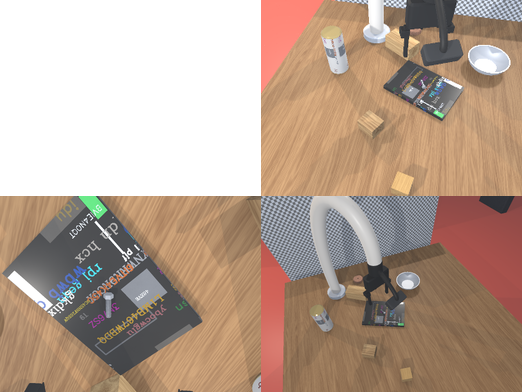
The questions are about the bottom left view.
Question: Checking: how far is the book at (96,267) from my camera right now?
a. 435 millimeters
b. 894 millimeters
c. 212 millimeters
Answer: c. 212 millimeters

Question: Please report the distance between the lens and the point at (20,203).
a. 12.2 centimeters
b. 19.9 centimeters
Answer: b. 19.9 centimeters

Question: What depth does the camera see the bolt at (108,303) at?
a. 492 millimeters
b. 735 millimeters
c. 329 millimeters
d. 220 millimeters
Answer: d. 220 millimeters

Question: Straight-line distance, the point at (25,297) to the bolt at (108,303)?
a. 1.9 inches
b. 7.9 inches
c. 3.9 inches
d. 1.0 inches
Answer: c. 3.9 inches

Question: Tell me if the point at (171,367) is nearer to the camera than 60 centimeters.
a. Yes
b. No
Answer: a. Yes

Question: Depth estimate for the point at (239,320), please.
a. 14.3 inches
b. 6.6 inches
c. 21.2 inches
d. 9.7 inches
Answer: d. 9.7 inches

